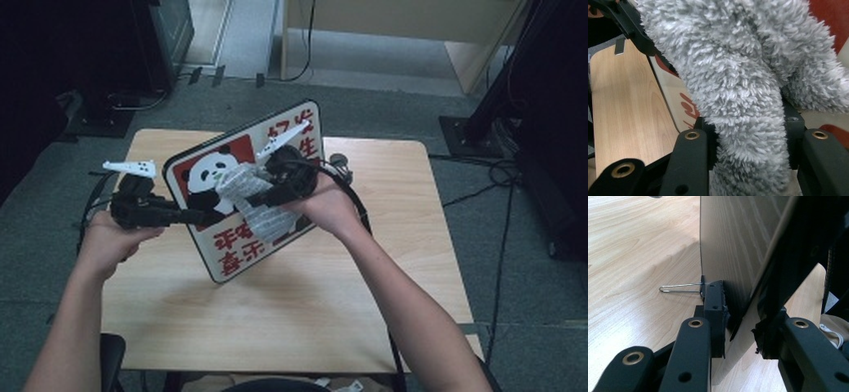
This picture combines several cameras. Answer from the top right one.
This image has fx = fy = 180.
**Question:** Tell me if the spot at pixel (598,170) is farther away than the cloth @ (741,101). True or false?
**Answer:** true

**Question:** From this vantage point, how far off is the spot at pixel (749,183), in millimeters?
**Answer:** I'd estimate 73 mm.

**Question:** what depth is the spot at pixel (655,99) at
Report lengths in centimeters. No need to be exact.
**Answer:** The spot at pixel (655,99) sits about 35 cm away.

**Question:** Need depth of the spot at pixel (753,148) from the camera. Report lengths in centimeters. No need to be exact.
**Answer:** Approximately 7 cm.

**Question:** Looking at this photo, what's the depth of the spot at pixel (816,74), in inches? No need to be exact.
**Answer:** That's 3 in.

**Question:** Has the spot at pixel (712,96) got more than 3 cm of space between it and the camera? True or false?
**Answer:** true

